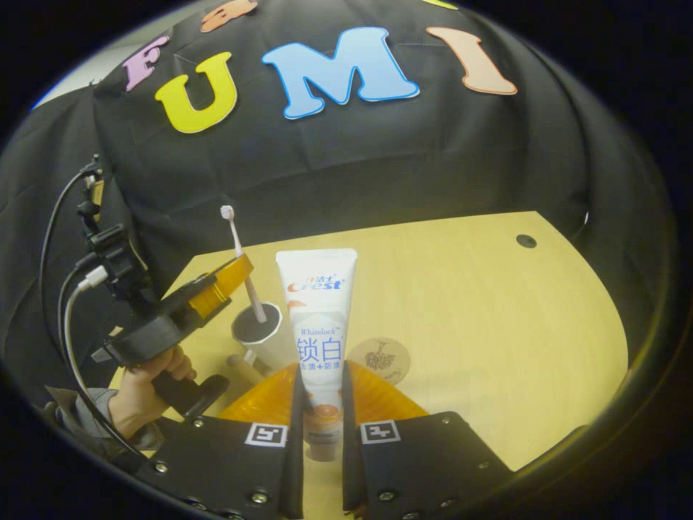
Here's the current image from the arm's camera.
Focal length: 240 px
Give me the range from the camera to the surface at (157, 268). Report lengths in millimetres.
Answer: roughly 848 millimeters
distance from camera to the surface at (221, 123), in millimetres?
Answer: roughly 491 millimeters
Of the surface at (469, 246) and the surface at (437, 300), which lies nearer to the camera?
Answer: the surface at (437, 300)
